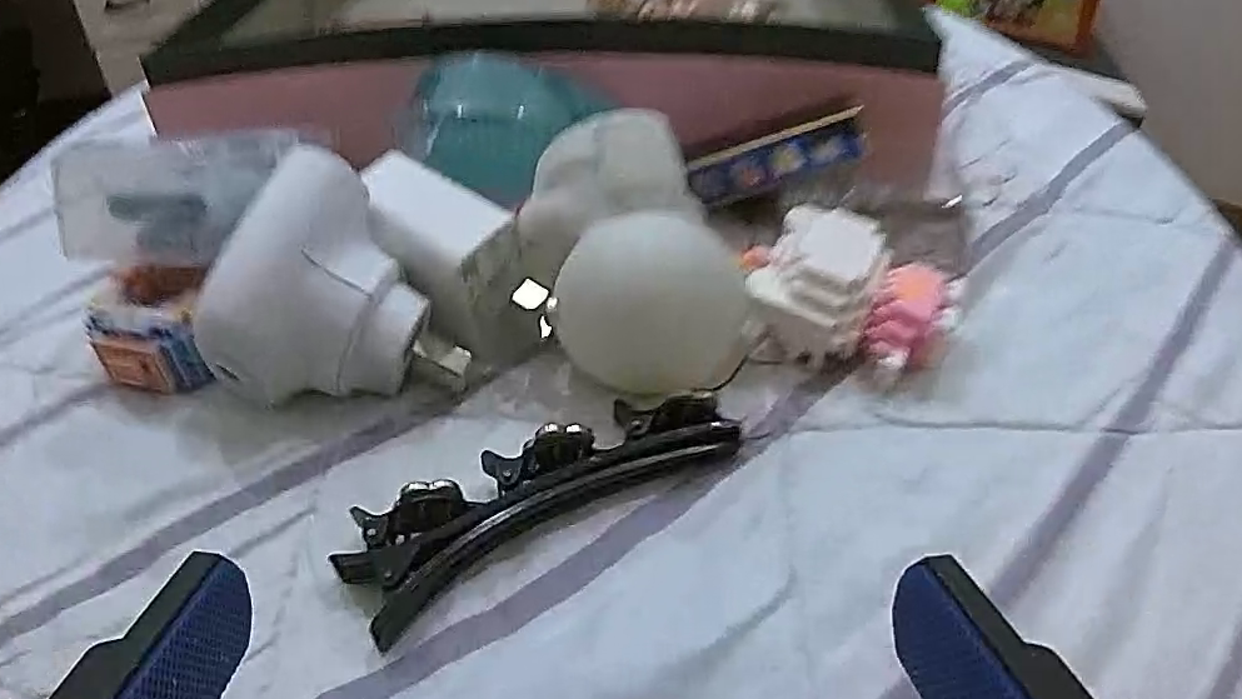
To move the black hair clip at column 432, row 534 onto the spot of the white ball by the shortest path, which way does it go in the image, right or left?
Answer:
right
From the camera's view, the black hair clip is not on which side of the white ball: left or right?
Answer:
right
